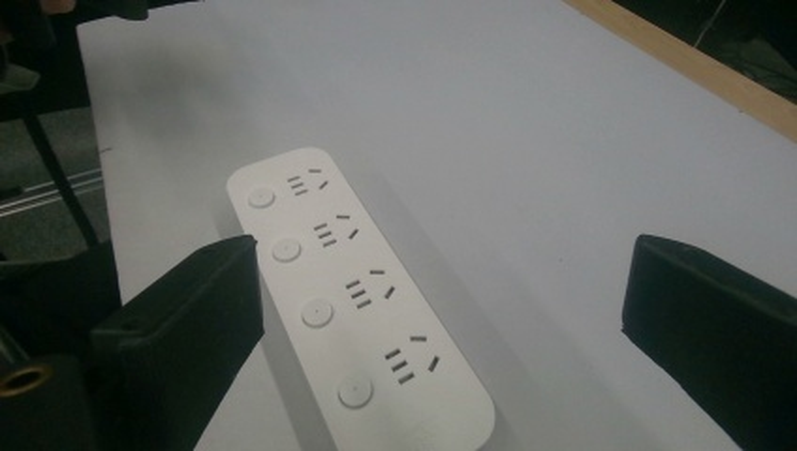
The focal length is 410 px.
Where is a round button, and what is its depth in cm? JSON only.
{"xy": [356, 389], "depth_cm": 17.8}
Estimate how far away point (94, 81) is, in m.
0.36
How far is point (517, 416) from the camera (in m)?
0.21
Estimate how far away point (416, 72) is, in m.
0.39
